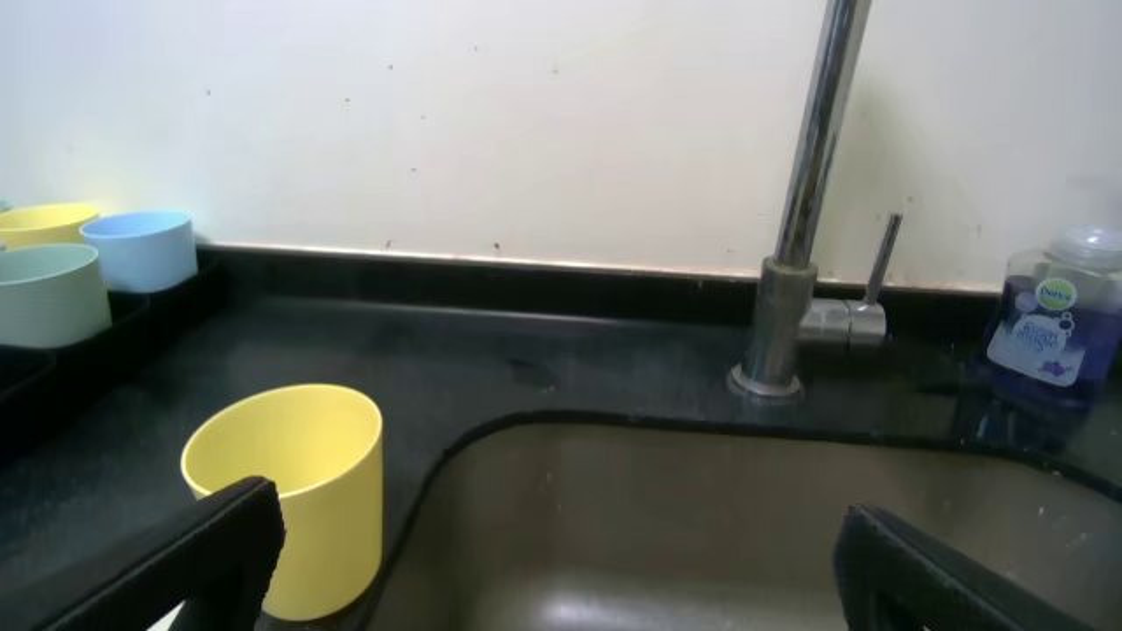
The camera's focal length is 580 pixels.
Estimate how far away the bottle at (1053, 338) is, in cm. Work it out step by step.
True span ≈ 13.5 cm
Opposite edges: (1045, 405), (1067, 230)
Span in pixels = √((1067 - 1045)² + (405 - 230)²) = 176 px
Depth = focal length · true span / span in pixels = 580 · 13.5 / 176 = 44.5 cm
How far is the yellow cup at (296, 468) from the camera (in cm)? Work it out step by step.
True span ≈ 10.2 cm
Opposite edges: (252, 396), (367, 585)
Span in pixels = √((367 - 252)² + (585 - 396)²) = 221 px
Depth = focal length · true span / span in pixels = 580 · 10.2 / 221 = 26.8 cm
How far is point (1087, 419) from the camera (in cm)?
42.1
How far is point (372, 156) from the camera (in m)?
0.50
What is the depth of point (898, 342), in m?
0.52
